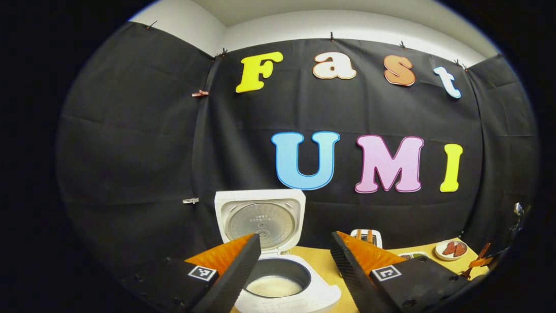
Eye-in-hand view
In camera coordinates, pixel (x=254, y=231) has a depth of 0.41 m.
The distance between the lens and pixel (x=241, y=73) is 0.90 m.
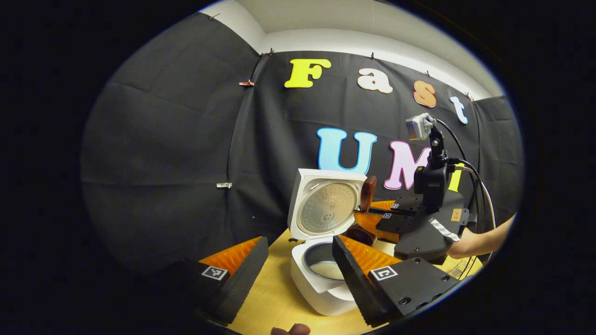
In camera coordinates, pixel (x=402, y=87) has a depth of 0.65 m.
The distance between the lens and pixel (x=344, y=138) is 0.75 m.
